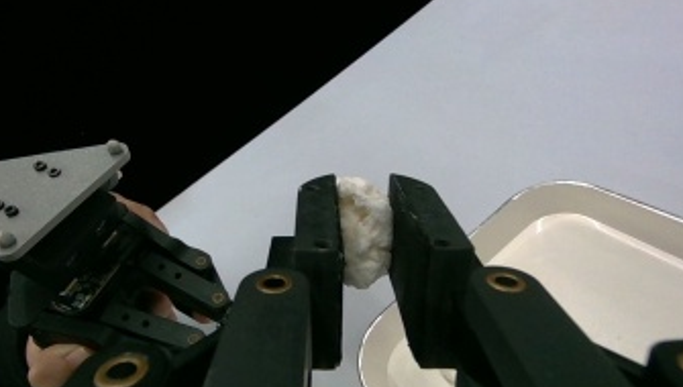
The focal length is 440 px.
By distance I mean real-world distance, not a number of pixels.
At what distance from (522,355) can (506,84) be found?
1.078 ft

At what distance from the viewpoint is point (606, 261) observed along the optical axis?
0.689 feet

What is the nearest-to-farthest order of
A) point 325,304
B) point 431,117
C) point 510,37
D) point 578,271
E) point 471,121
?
point 325,304 < point 578,271 < point 471,121 < point 431,117 < point 510,37

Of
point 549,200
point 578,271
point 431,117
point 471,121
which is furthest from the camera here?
point 431,117

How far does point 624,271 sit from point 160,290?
8.51 inches

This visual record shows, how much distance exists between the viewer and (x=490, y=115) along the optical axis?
1.095 feet

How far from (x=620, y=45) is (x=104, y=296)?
1.173ft

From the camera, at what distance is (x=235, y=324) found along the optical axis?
6.1 centimetres

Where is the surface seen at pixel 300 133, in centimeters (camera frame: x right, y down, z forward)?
(-4.4, -6.4, 46.8)

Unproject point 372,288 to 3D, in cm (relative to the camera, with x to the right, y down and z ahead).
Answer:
(1.8, 5.8, 27.2)

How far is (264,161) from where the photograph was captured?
18.21 inches

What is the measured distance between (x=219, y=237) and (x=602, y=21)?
1.188 feet

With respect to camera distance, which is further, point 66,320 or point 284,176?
point 284,176

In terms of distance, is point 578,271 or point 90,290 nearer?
point 90,290

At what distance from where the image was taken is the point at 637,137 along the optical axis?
253 mm

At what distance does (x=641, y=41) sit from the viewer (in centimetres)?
30.7

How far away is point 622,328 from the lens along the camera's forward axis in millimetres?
187

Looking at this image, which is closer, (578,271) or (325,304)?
(325,304)

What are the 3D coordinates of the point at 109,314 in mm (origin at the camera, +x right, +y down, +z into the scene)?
(-103, 54, 193)

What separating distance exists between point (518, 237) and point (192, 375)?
0.215 metres

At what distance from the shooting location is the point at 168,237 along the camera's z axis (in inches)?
8.49

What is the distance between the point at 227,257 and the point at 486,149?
0.728ft

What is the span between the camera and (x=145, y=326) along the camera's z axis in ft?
0.634
